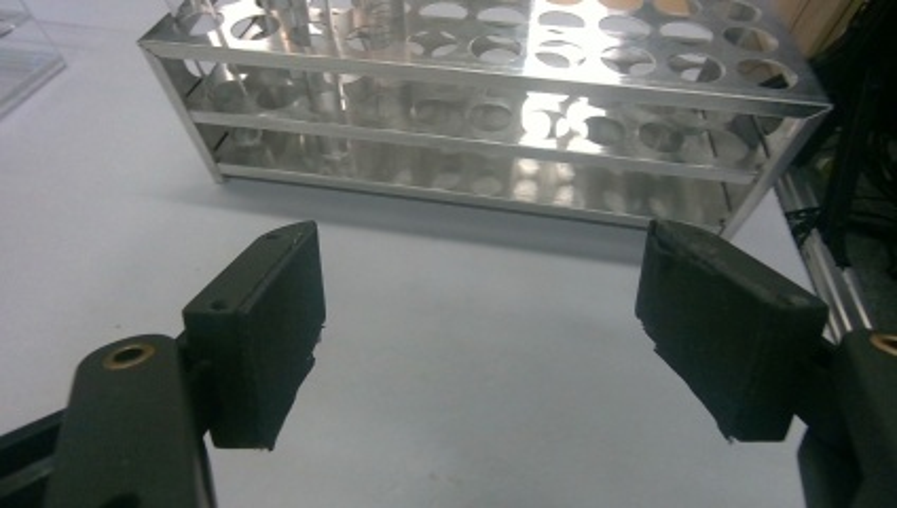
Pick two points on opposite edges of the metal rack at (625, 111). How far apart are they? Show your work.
Actual size ≈ 24.2 cm
Edges: (182, 117), (819, 117)
Apparent size = 819 - 182 = 637 px
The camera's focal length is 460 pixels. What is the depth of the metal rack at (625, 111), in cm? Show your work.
Depth = focal length * actual size / apparent size = 460 * 24.2 / 637 = 17.5 cm
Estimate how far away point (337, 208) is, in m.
0.22
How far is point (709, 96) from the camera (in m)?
0.15
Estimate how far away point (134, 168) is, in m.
0.24
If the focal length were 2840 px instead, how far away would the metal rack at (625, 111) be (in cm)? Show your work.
Depth = focal length * actual size / apparent size = 2840 * 24.2 / 637 = 107.9 cm
